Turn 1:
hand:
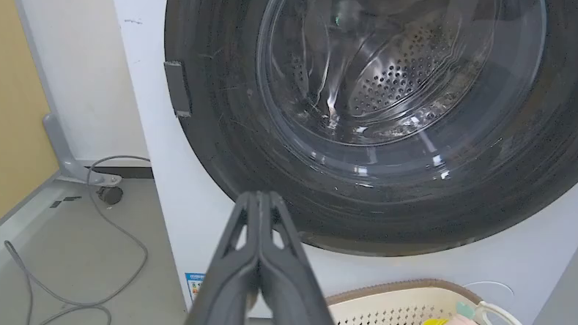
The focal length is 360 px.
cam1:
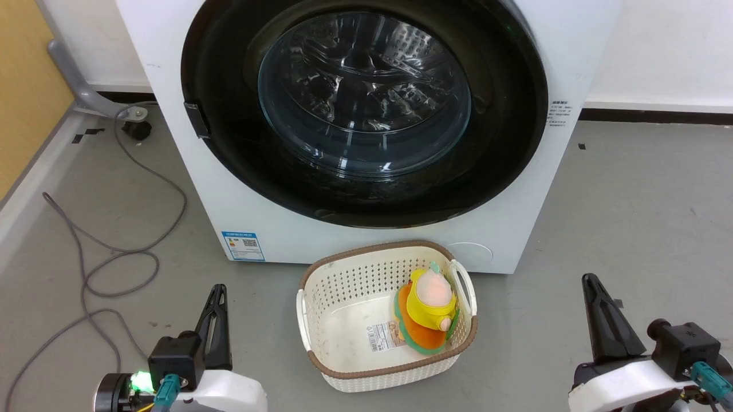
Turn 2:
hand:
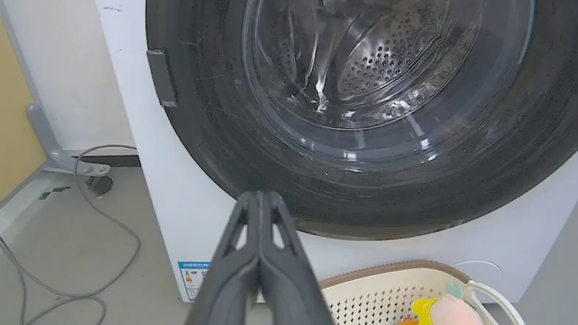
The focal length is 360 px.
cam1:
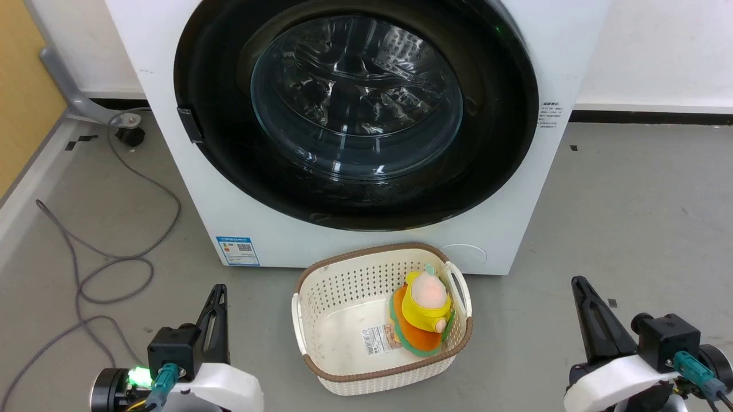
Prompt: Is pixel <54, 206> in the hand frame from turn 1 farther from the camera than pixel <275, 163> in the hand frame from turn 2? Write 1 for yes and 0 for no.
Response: 1

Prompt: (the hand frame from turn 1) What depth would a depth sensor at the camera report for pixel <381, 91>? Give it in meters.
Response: 0.468 metres

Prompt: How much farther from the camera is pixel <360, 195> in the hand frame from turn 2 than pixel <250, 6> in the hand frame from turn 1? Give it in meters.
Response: 0.083 metres

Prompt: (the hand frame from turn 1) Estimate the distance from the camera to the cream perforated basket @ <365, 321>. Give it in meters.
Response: 0.559 metres

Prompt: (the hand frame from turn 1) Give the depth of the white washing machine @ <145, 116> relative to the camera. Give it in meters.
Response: 0.441 metres

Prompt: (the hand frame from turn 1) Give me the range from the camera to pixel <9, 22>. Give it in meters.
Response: 0.850 metres

